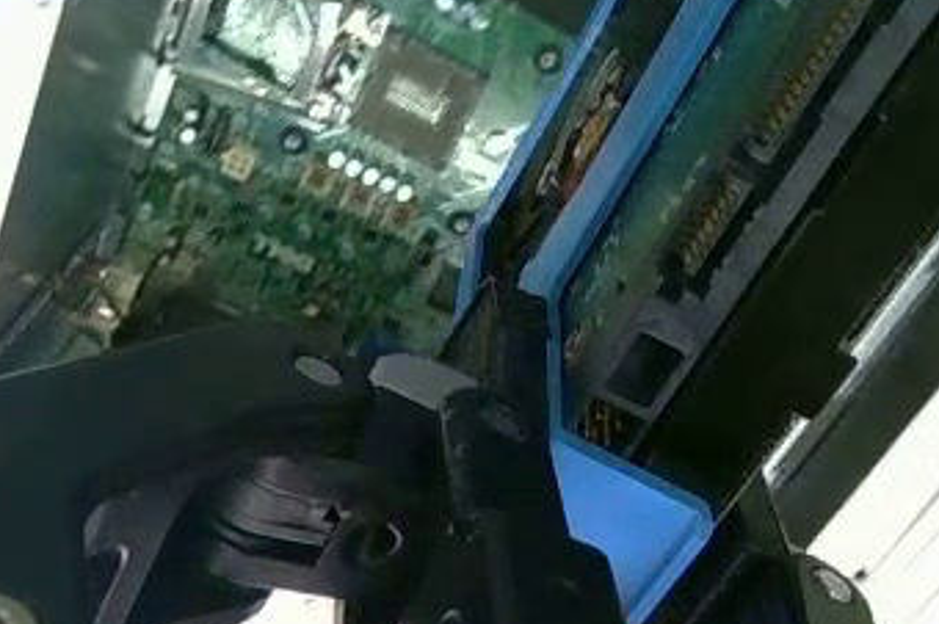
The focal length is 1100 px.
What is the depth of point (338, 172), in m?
0.444
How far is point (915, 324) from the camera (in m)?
0.309
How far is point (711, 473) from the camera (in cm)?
13.2
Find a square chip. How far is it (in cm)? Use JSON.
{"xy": [421, 95], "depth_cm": 42.6}
